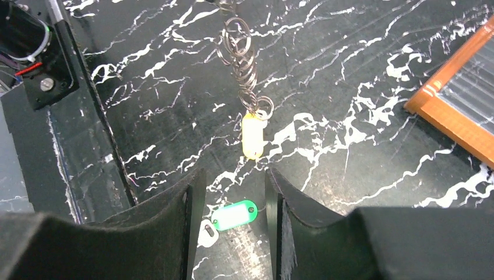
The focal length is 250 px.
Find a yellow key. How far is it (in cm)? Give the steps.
Pixel: (253, 125)
Endpoints: (249, 158), (255, 115)
Size in the image = √((255 - 249)² + (158 - 115)²) = 43 px
Real size ≈ 4.7 cm
Distance = focal length · real size / size in the image = 250 · 4.7 / 43 = 27.3 cm
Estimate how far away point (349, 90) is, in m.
0.270
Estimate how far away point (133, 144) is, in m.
0.300
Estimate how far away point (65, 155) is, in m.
0.315
